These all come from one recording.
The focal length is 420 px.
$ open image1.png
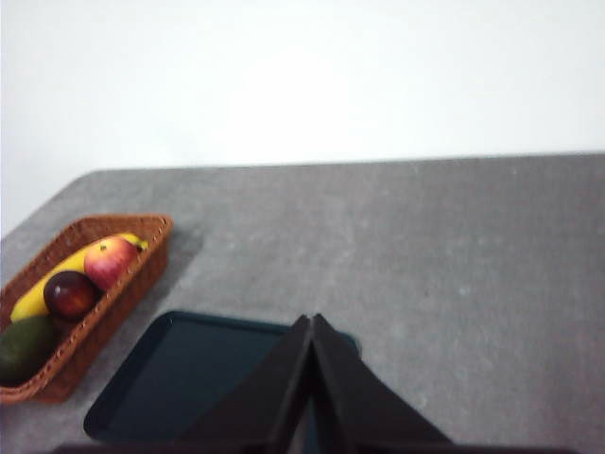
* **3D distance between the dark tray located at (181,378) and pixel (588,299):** 0.429 meters
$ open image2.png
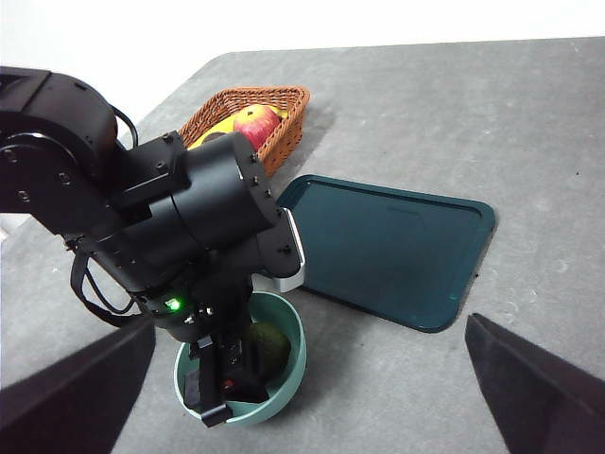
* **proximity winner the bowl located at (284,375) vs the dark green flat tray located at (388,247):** The bowl
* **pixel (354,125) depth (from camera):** 0.644 meters
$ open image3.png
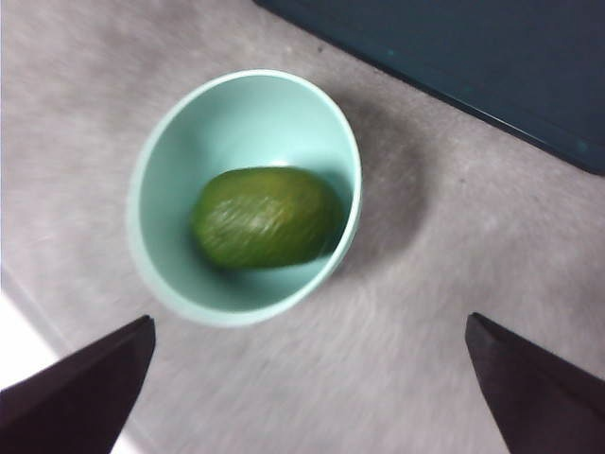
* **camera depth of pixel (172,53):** 0.298 meters
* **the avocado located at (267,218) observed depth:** 0.195 meters
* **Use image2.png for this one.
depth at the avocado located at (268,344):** 0.360 meters
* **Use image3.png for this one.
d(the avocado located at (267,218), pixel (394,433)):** 0.121 meters
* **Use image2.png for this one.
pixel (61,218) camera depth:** 0.230 meters
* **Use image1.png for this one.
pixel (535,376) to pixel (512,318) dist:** 0.066 meters
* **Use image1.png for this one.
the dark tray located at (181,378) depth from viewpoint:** 0.461 meters
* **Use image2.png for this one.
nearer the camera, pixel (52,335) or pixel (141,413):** Pixel (141,413)
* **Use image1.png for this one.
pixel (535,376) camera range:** 0.381 meters
